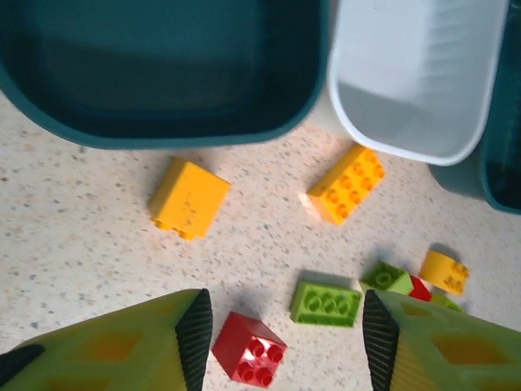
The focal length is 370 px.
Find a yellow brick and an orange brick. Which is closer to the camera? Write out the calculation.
Yellow brick: pixel (189, 197), depth ≈ 21.9 cm
Orange brick: pixel (347, 184), depth ≈ 29.5 cm
Compare the depths: 21.9 < 29.5
Answer: yellow brick
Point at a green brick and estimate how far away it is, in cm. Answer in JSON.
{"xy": [327, 303], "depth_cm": 31.3}
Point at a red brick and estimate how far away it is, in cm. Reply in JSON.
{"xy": [250, 350], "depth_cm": 24.4}
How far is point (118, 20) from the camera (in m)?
0.216
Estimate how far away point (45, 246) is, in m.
0.212
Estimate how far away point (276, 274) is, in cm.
29.3
